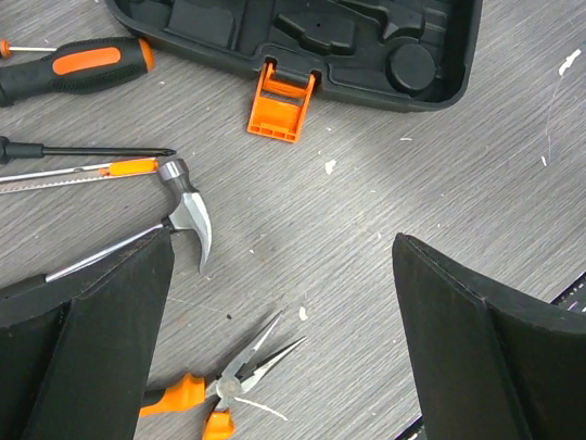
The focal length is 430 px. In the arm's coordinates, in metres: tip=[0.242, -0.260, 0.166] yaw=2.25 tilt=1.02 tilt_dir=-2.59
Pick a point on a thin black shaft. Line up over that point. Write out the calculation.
Thin black shaft: pixel (54, 151)
Spot straight below the gripper: (239, 241)
Error right in the image ≈ -0.119 m
Error up in the image ≈ 0.055 m
Image right, in the arm's axes = (cos(yaw), sin(yaw)) = (cos(2.25), sin(2.25)) = (-0.628, 0.778)
Image up, in the arm's axes = (-sin(yaw), cos(yaw)) = (-0.778, -0.628)
Move = error right * image right + error up * image up = -0.119 * (-0.628, 0.778) + 0.055 * (-0.778, -0.628) = (0.032, -0.127) m
New position = tip + move = (0.242, -0.260) + (0.032, -0.127) = (0.274, -0.387) m
Length of the move = sqrt(0.032^2 + (-0.127)^2) = 0.131 m
Lined up already (within 0.02 m)? 0.131 >= 0.02, so no
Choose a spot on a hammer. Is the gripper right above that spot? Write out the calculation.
Hammer: pixel (190, 213)
Spot straight below the gripper: (239, 241)
Error right in the image ≈ -0.034 m
Error up in the image ≈ 0.017 m
Image right, in the arm's axes = (cos(yaw), sin(yaw)) = (cos(2.25), sin(2.25)) = (-0.628, 0.778)
Image up, in the arm's axes = (-sin(yaw), cos(yaw)) = (-0.778, -0.628)
Move = error right * image right + error up * image up = -0.034 * (-0.628, 0.778) + 0.017 * (-0.778, -0.628) = (0.008, -0.037) m
New position = tip + move = (0.242, -0.260) + (0.008, -0.037) = (0.250, -0.297) m
Length of the move = sqrt(0.008^2 + (-0.037)^2) = 0.038 m
Lined up (within 0.02 m)? 0.038 >= 0.02, so no
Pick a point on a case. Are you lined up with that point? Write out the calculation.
Case: pixel (364, 14)
Spot straight below the gripper: (239, 241)
Error right in the image ≈ 0.085 m
Error up in the image ≈ 0.164 m
Image right, in the arm's axes = (cos(yaw), sin(yaw)) = (cos(2.25), sin(2.25)) = (-0.628, 0.778)
Image up, in the arm's axes = (-sin(yaw), cos(yaw)) = (-0.778, -0.628)
Move = error right * image right + error up * image up = 0.085 * (-0.628, 0.778) + 0.164 * (-0.778, -0.628) = (-0.181, -0.037) m
New position = tip + move = (0.242, -0.260) + (-0.181, -0.037) = (0.061, -0.297) m
Length of the move = sqrt((-0.181)^2 + (-0.037)^2) = 0.185 m
Lined up (within 0.02 m)? 0.185 >= 0.02, so no
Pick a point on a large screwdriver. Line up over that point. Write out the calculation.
Large screwdriver: pixel (86, 66)
Spot straight below the gripper: (239, 241)
Error right in the image ≈ -0.098 m
Error up in the image ≈ 0.103 m
Image right, in the arm's axes = (cos(yaw), sin(yaw)) = (cos(2.25), sin(2.25)) = (-0.628, 0.778)
Image up, in the arm's axes = (-sin(yaw), cos(yaw)) = (-0.778, -0.628)
Move = error right * image right + error up * image up = -0.098 * (-0.628, 0.778) + 0.103 * (-0.778, -0.628) = (-0.019, -0.141) m
New position = tip + move = (0.242, -0.260) + (-0.019, -0.141) = (0.223, -0.401) m
Length of the move = sqrt((-0.019)^2 + (-0.141)^2) = 0.142 m
Lined up already (within 0.02 m)? 0.142 >= 0.02, so no
